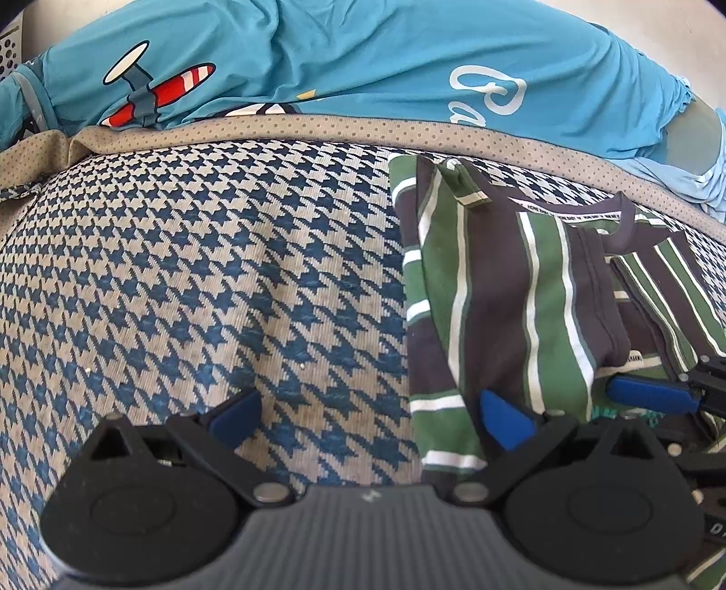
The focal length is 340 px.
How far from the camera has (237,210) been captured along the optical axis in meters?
0.21

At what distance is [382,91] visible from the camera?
27.0 cm

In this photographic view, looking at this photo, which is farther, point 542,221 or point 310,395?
point 542,221

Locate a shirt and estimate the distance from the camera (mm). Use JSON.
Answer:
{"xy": [521, 290], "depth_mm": 188}

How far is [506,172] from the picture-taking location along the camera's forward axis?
271mm

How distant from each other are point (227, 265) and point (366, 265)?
0.282 ft

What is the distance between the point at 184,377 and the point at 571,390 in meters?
0.20

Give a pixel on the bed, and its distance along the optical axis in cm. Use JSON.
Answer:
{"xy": [204, 272], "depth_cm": 19.0}

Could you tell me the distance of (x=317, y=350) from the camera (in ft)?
0.56

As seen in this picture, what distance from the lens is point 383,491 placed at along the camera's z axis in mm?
57

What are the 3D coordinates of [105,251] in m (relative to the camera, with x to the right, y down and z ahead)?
(-0.195, -0.045, 0.189)

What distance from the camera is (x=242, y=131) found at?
0.866 ft

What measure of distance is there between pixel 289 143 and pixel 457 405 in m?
0.26

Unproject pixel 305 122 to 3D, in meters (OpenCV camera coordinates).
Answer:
(-0.060, -0.172, 0.267)

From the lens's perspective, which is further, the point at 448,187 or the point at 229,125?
the point at 229,125

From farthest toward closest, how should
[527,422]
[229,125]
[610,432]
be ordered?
1. [229,125]
2. [527,422]
3. [610,432]

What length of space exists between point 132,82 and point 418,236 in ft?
1.22

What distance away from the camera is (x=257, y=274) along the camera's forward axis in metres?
0.19

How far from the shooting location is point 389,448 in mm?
149

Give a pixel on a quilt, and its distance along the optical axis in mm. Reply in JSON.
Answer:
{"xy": [363, 59], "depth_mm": 251}
